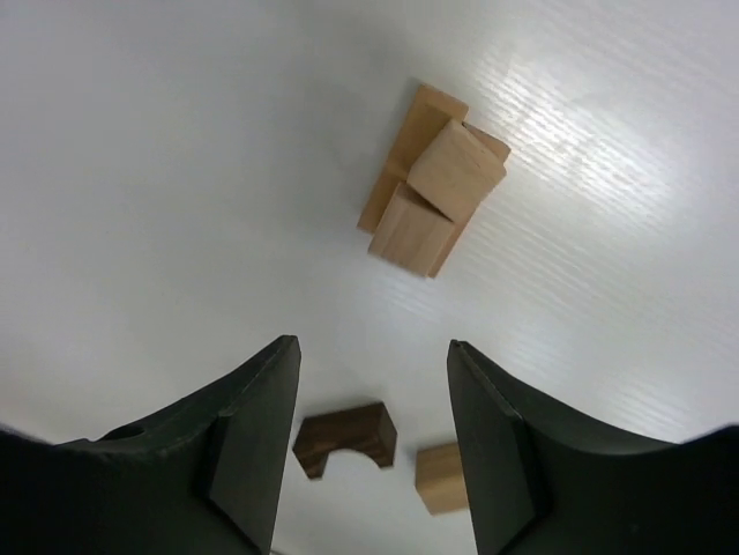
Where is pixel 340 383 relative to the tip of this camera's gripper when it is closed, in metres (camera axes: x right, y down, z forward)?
(-0.022, 0.043, 0.147)

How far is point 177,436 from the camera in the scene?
0.228ft

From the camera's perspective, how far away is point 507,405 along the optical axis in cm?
8.8

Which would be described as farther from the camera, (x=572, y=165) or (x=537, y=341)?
(x=537, y=341)

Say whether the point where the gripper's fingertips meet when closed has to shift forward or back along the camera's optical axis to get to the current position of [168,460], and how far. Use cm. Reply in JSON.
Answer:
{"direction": "back", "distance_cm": 9.1}

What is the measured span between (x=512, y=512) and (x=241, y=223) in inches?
8.50

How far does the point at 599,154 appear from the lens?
8.47 inches

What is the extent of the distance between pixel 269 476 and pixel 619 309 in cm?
21.3

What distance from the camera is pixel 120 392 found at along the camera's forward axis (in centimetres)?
32.5

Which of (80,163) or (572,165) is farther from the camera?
(80,163)

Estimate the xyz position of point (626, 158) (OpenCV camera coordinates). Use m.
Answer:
(0.118, -0.059, 0.215)

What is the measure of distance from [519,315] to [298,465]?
7.71 inches

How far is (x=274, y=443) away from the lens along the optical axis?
11.5 centimetres

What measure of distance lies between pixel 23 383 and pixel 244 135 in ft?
0.874

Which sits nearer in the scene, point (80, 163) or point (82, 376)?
point (80, 163)

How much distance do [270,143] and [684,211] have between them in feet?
0.687

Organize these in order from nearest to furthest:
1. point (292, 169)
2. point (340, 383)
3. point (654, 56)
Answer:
point (654, 56) < point (292, 169) < point (340, 383)

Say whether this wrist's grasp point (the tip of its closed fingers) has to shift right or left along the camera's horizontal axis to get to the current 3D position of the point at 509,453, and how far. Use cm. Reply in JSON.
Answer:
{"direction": "right", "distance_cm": 2.6}

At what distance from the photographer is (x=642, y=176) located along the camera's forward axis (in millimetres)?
217

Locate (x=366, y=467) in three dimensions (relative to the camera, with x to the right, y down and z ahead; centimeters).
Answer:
(-0.8, 13.2, 32.5)

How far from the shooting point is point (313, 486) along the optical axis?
341mm

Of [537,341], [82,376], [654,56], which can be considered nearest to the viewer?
[654,56]

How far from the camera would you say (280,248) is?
10.20 inches

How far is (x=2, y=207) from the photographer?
27.1 cm

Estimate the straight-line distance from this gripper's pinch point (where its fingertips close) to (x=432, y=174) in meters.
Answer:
0.081

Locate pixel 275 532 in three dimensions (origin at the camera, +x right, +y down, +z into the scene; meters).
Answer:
(-0.084, 0.205, 0.370)

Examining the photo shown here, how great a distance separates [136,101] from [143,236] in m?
0.076
